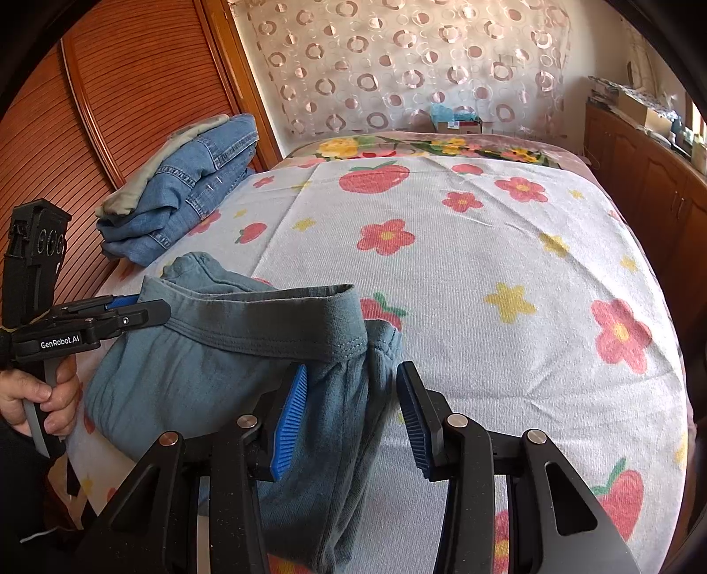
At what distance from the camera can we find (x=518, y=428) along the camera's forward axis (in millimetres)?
100

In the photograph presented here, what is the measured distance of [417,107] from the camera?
4.955 feet

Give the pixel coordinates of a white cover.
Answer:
(486,265)

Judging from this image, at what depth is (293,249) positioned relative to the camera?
0.738ft

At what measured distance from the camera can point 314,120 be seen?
1.801 meters

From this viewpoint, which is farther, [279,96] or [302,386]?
[279,96]

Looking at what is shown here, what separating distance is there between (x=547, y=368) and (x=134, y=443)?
243mm

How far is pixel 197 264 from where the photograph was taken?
21.6 cm

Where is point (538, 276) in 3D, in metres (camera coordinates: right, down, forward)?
(0.125, -0.018, 0.151)

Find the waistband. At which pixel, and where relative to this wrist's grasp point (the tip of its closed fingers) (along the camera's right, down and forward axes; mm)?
(265, 322), offset (-43, -27, 9)

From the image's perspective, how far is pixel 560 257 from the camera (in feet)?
0.511

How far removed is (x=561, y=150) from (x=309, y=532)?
152.7 centimetres

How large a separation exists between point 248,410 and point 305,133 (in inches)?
90.80

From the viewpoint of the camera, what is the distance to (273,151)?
197.1 centimetres

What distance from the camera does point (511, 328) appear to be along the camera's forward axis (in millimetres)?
134

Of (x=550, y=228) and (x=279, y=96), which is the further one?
(x=279, y=96)

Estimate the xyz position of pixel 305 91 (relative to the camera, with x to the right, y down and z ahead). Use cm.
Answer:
(-31.8, -160.2, 162.0)

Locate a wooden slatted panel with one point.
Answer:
[111, 102]

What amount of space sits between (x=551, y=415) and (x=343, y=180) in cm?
29.5

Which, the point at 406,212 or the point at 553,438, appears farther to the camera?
the point at 406,212
